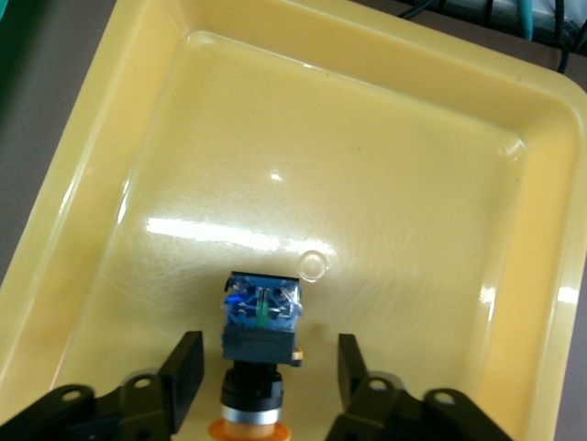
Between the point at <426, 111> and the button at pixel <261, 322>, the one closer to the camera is the button at pixel <261, 322>.
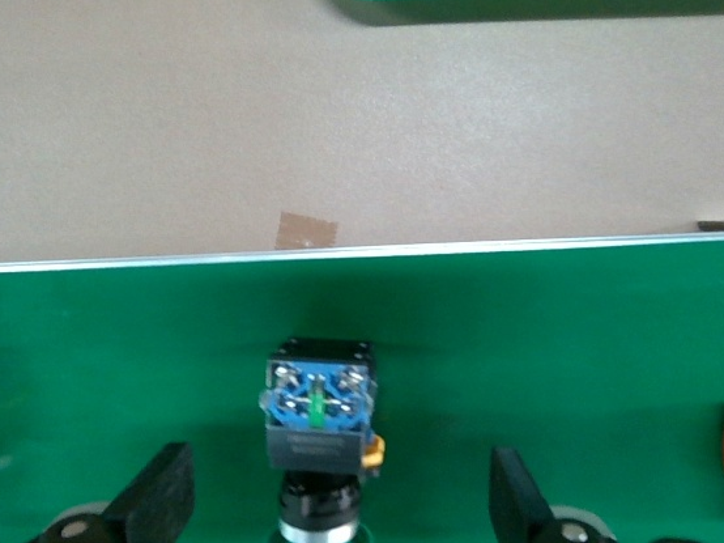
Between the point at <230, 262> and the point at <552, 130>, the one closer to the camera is the point at <230, 262>.
